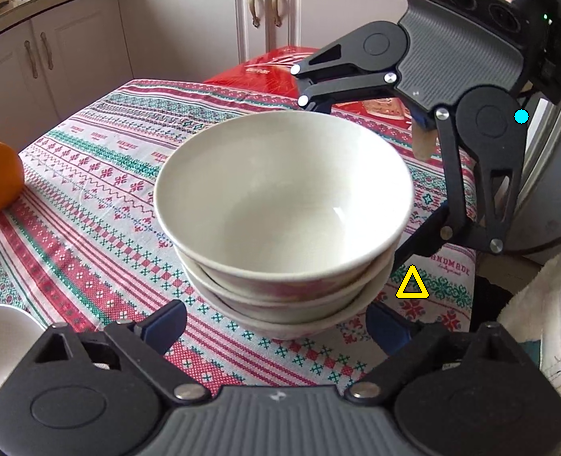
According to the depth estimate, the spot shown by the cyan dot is 10.7 cm from the camera.
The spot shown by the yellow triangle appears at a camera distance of 19.4 cm.
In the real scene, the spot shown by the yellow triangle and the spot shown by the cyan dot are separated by 13.2 cm, point to point.
